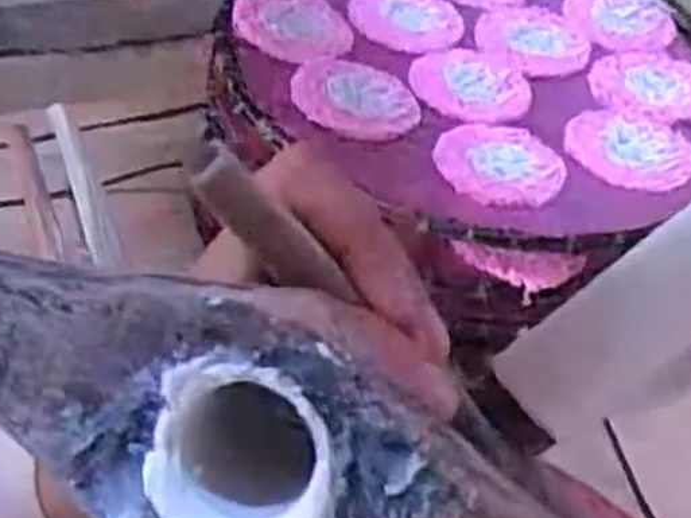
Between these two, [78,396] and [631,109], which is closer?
[78,396]

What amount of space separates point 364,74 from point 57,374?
0.486 metres

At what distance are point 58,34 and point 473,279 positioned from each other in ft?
2.310

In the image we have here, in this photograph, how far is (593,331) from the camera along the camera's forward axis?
318 millimetres

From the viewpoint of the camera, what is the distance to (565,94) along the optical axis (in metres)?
0.725

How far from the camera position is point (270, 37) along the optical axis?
2.284ft

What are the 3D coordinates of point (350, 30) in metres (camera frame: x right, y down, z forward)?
(0.004, -0.158, 0.726)

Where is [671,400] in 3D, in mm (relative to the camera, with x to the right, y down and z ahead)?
(208, 90, 696)

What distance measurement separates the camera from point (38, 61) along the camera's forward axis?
1.156 m

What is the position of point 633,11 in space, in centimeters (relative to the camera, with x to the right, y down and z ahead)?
(22.1, -19.1, 82.1)

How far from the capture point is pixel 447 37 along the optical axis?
2.464 feet

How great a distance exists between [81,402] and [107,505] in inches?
0.92

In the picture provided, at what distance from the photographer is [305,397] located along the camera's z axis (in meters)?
0.227

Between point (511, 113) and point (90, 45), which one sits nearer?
point (511, 113)

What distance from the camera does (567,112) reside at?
709 millimetres

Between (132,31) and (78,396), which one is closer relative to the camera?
(78,396)

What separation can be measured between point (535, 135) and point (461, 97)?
54 mm

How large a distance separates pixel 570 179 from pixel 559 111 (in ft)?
0.272

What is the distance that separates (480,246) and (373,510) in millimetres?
392

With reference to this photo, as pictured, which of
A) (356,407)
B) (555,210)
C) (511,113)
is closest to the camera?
(356,407)

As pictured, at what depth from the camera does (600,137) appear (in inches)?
27.26

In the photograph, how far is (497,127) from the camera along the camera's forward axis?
26.76 inches

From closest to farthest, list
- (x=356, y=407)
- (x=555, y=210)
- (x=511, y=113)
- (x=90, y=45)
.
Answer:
(x=356, y=407)
(x=555, y=210)
(x=511, y=113)
(x=90, y=45)
